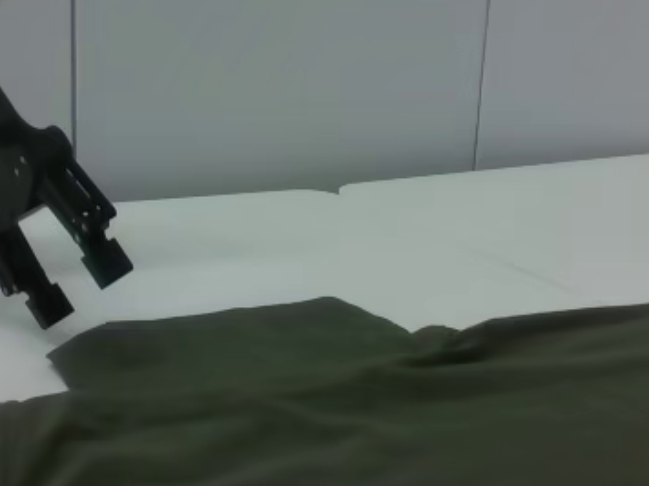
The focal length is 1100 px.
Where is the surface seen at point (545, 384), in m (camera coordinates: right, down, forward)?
(0.102, 0.065, 0.529)

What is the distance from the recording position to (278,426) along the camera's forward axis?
46.7 cm

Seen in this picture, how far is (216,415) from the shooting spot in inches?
18.73

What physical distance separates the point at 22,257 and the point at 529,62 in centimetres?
62.3

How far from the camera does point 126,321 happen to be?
1.949 feet

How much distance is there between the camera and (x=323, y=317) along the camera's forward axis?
24.24 inches

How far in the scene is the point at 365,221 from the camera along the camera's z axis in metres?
0.841

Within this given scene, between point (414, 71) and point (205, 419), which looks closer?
point (205, 419)

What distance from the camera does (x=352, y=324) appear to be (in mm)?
603

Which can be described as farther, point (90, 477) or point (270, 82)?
point (270, 82)

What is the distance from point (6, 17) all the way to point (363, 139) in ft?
1.111

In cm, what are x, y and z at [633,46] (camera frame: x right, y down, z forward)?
(30.1, -19.4, 110.8)

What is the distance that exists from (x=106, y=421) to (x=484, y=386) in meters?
0.171

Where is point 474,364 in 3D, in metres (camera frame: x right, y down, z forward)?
(0.071, 0.058, 0.536)

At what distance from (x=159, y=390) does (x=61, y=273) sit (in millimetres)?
212

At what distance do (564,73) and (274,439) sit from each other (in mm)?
716

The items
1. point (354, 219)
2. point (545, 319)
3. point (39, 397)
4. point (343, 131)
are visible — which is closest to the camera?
point (39, 397)

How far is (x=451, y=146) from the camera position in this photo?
1047 mm

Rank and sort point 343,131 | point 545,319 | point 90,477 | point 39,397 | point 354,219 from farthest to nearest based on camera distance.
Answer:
point 343,131, point 354,219, point 545,319, point 39,397, point 90,477

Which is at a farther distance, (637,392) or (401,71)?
(401,71)

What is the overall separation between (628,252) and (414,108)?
0.296 m

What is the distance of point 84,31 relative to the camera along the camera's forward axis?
0.860m

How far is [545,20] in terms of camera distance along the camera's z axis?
3.457 feet
